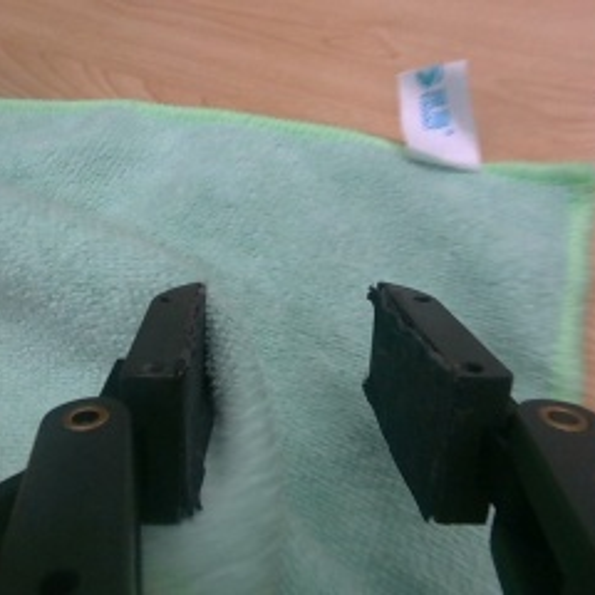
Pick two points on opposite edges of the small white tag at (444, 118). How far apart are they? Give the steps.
Physical span ~ 2.3 cm
Edges: (400, 125), (471, 114)
Apparent span = sqrt((471 - 400)**2 + (125 - 114)**2) = 72 px
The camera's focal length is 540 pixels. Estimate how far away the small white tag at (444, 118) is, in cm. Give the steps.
Distance from the camera = focal length * physical span / apparent span = 540 * 2.3 / 72 = 17.2 cm
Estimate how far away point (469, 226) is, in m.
0.152
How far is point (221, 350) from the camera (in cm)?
10.7
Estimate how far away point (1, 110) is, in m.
0.217
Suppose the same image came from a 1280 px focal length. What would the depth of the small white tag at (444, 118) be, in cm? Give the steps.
Distance from the camera = focal length * physical span / apparent span = 1280 * 2.3 / 72 = 40.9 cm
